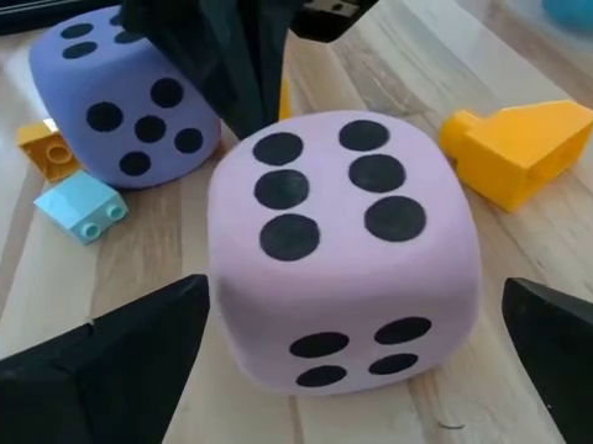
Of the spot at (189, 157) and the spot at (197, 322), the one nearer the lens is the spot at (197, 322).
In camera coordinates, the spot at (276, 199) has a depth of 12 cm.
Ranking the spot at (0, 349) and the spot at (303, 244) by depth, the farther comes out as the spot at (0, 349).
